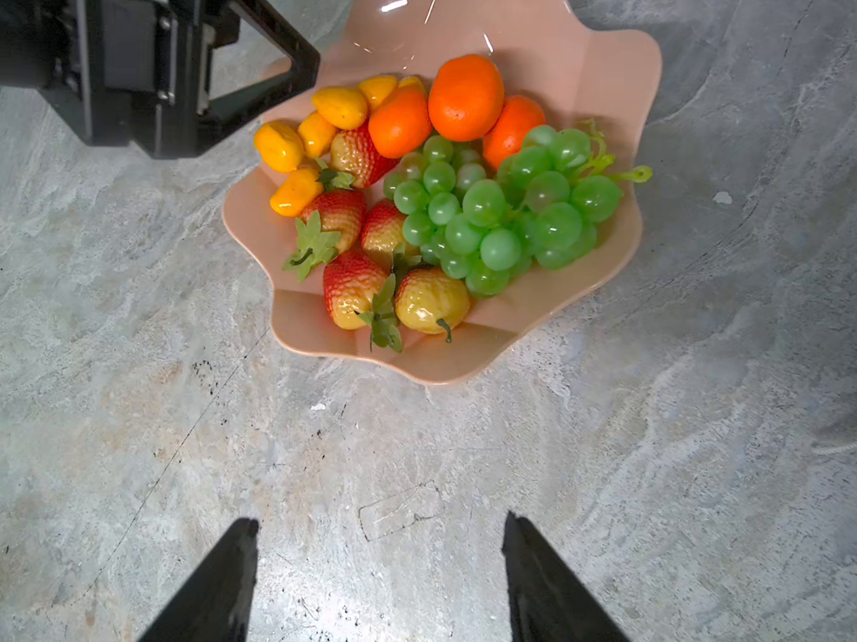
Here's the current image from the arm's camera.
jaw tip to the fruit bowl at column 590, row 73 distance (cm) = 24.9
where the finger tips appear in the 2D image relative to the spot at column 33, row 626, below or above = above
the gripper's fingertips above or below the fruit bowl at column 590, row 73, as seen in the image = below
